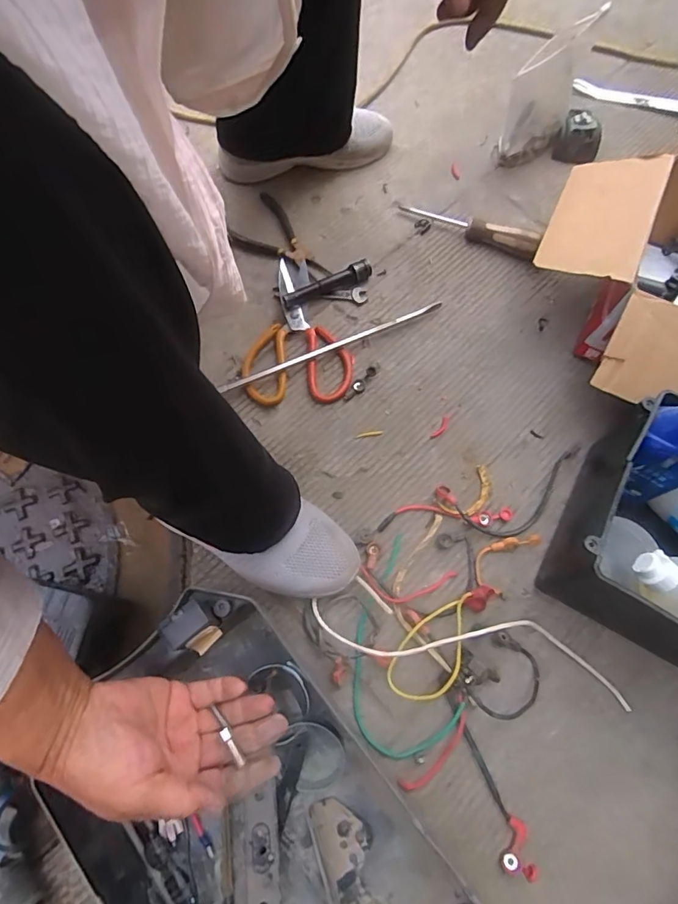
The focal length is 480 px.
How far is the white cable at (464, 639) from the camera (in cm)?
49.9
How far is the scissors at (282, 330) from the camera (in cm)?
62.6
